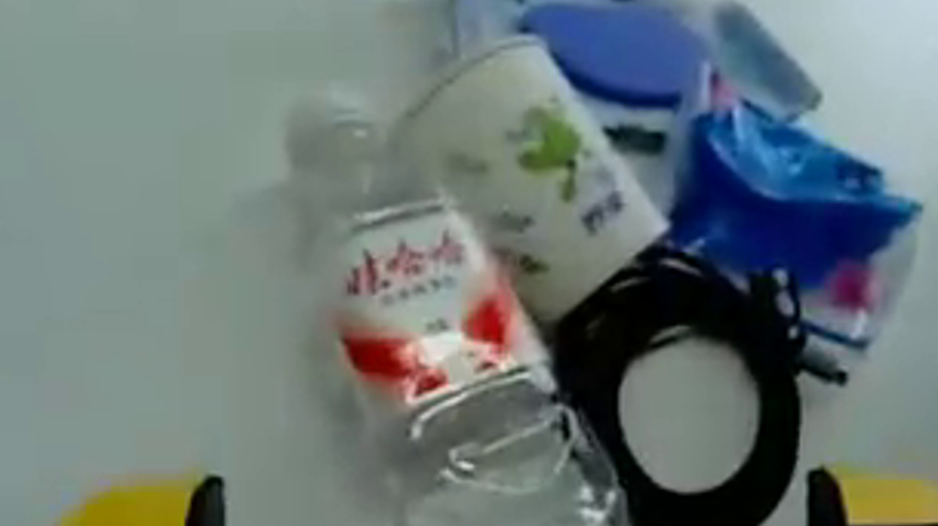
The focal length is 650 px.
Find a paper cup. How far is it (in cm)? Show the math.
Pixel: (502, 130)
Endpoints: (450, 74), (615, 272)
Span in the image = √((615 − 450)² + (272 − 74)²) = 258 px
True span ≈ 8.1 cm
Depth = focal length × true span / span in the image = 650 × 8.1 / 258 = 20.4 cm
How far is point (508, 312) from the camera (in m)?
0.171
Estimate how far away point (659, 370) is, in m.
0.234
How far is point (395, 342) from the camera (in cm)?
15.7
